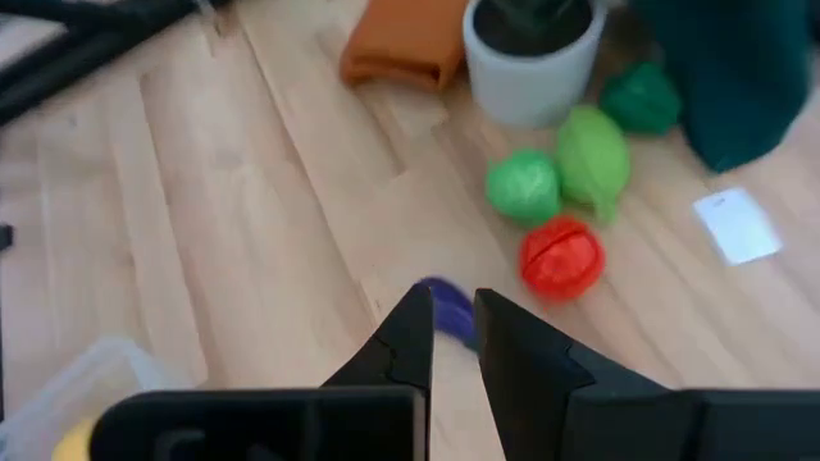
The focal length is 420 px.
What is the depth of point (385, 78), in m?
0.397
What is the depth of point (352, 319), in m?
0.321
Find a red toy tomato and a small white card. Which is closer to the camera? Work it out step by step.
Red toy tomato: pixel (561, 250), depth ~ 25.3 cm
Small white card: pixel (730, 211), depth ~ 28.5 cm
Comparison: 25.3 < 28.5
Closer to the camera: red toy tomato
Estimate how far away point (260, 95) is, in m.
0.427
